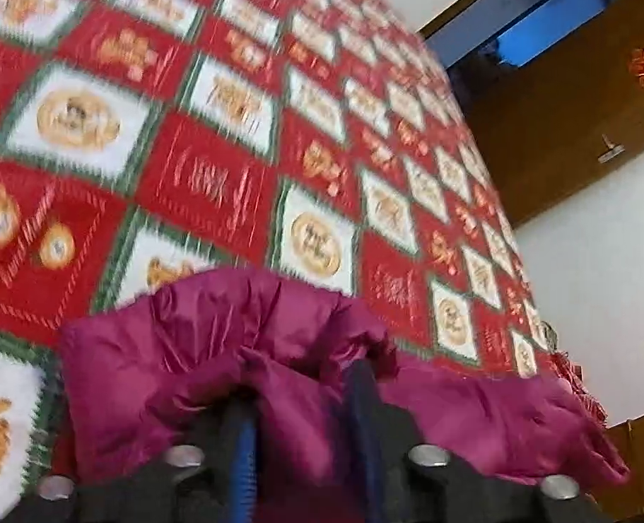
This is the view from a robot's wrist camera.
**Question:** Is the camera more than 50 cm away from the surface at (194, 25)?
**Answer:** No

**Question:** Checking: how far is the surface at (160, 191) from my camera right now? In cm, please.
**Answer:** 24.7 cm

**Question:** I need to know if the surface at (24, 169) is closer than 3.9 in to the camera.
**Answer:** No

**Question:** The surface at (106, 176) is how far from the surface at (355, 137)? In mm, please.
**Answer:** 307 mm

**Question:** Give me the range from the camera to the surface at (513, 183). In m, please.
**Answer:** 2.206 m

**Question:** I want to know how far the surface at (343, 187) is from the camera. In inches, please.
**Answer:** 15.6 in

